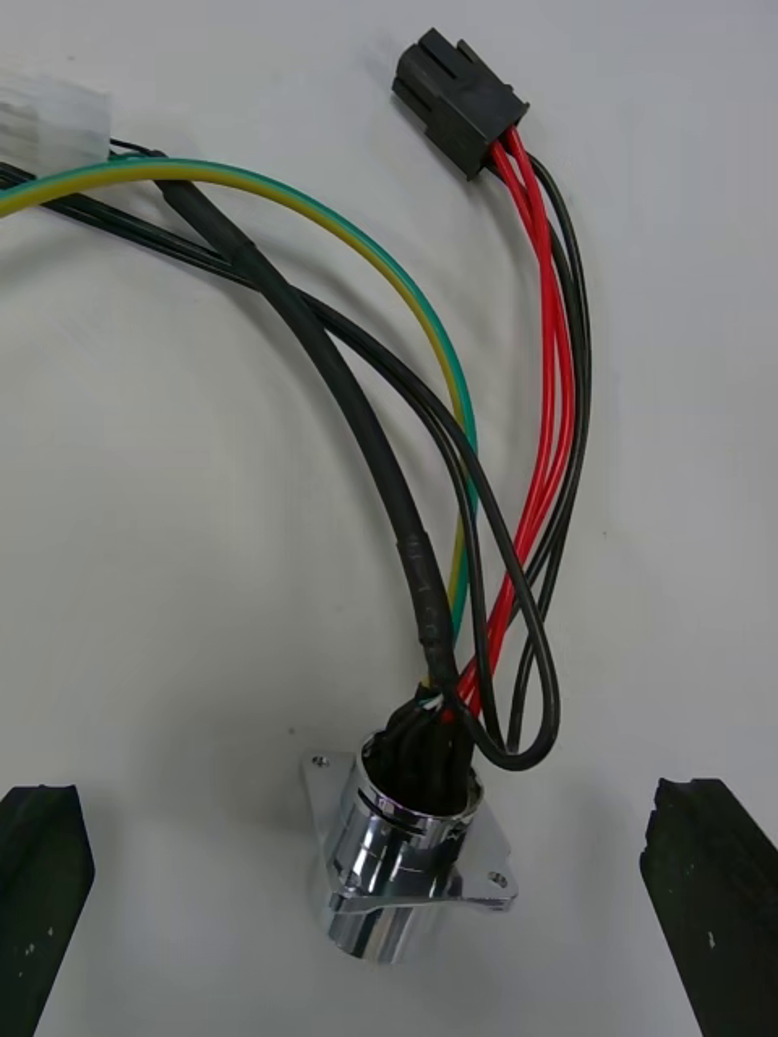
- Compute the real length of the black plug located at (x=459, y=102).
- around 25 mm
- Give the depth of the metal socket located at (x=406, y=859) relative to the camera.
- around 99 mm
- I'd like the distance from the camera to the tabletop located at (x=195, y=647).
- around 118 mm
